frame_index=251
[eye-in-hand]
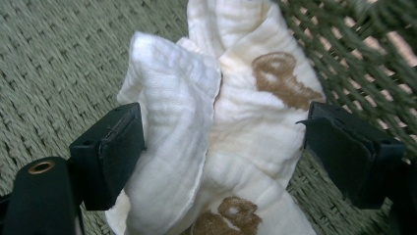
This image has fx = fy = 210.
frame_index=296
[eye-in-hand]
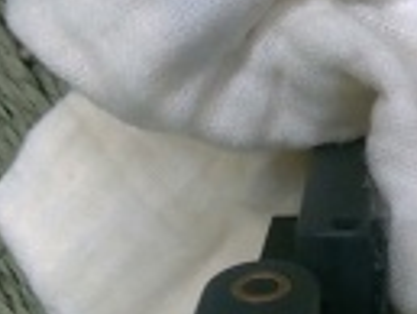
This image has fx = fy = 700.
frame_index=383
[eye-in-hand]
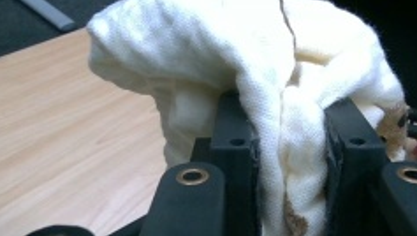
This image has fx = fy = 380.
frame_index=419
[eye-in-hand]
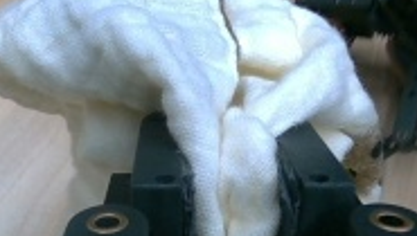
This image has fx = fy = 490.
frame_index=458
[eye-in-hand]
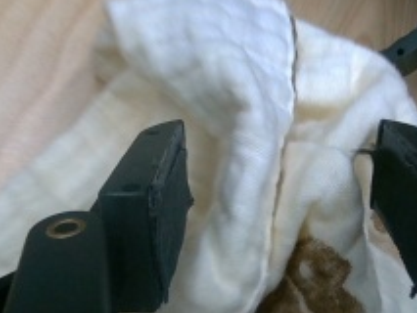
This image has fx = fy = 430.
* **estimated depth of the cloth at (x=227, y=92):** 0.10 metres
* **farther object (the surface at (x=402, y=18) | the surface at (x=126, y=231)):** the surface at (x=402, y=18)
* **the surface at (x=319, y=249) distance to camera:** 0.09 metres
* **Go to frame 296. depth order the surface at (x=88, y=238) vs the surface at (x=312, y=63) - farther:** the surface at (x=88, y=238)
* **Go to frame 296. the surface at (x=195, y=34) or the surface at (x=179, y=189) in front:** the surface at (x=195, y=34)
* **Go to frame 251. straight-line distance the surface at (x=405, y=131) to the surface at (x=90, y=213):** 0.19 metres
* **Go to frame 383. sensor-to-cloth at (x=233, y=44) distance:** 0.09 metres
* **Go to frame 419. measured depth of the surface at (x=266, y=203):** 0.09 metres
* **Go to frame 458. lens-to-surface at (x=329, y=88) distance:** 0.11 metres
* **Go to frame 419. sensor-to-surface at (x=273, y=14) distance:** 0.12 metres
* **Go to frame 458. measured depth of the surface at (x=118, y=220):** 0.07 metres
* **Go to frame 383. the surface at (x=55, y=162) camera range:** 0.39 metres
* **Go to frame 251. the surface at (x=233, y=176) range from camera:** 0.10 metres
